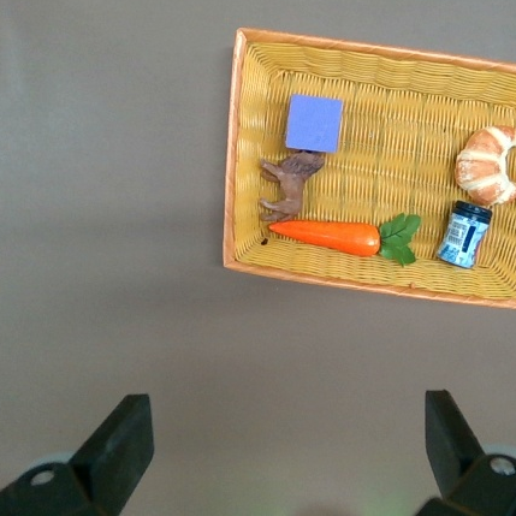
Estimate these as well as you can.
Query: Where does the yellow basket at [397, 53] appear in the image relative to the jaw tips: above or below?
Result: In the image, the yellow basket at [397, 53] is above the jaw tips.
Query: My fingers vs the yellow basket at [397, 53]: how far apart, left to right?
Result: In the left-right direction, the yellow basket at [397, 53] is displaced from the claw by 9.9 centimeters to the right.
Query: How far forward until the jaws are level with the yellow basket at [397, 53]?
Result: The approach-axis offset between the TCP and the yellow basket at [397, 53] is 38.1 centimeters.
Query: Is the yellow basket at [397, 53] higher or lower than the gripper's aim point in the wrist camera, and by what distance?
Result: Seen from the wrist camera, the yellow basket at [397, 53] sits off the gripper axis vertically, at 21.3 centimeters up.
